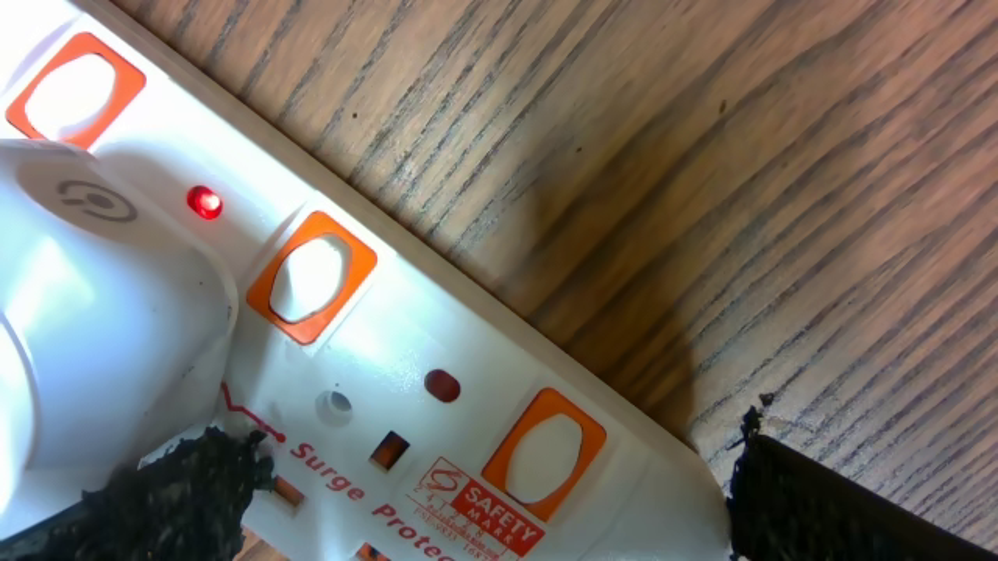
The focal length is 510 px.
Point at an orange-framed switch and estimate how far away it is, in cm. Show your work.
Position in the image: (552, 412)
Edge pixels: (513, 498), (578, 408)
Apparent span = sqrt((578 - 513)**2 + (498 - 408)**2) = 111 px
Actual span ~ 2.1 cm
Distance = focal length * actual span / apparent span = 510 * 2.1 / 111 = 9.6 cm
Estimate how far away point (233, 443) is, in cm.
9.1
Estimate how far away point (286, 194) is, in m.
0.095
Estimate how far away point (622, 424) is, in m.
0.097
